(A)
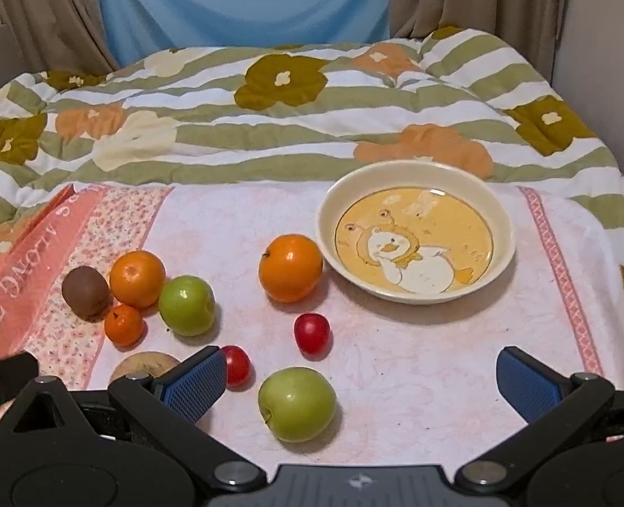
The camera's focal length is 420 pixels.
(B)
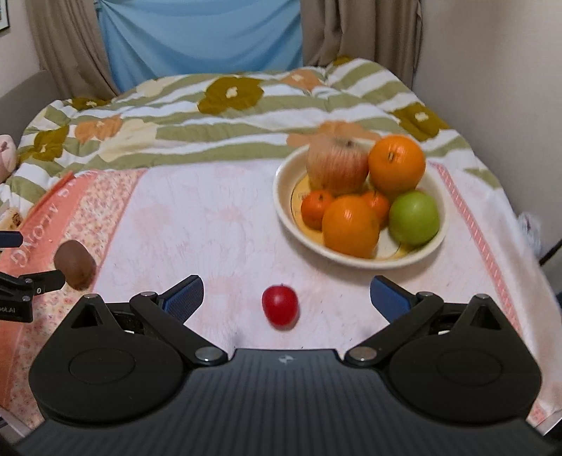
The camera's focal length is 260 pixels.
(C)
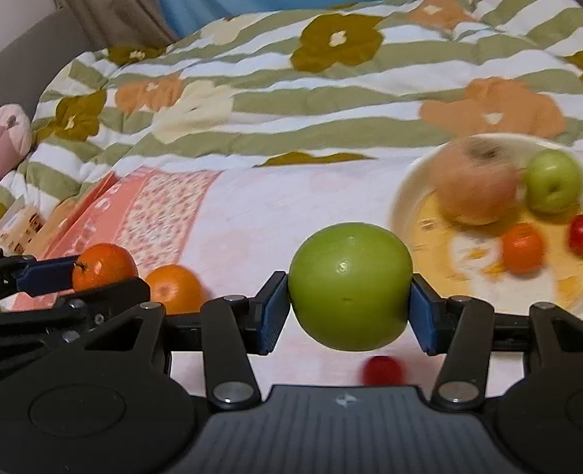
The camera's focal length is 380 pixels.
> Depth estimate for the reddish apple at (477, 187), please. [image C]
Around 248 mm.
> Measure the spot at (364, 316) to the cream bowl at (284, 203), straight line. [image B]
141 mm or so.
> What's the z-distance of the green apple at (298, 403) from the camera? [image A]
The green apple at (298, 403) sits about 274 mm away.
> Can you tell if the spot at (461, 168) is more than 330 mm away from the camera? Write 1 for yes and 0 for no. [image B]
1
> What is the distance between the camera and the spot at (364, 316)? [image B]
Roughly 211 mm.
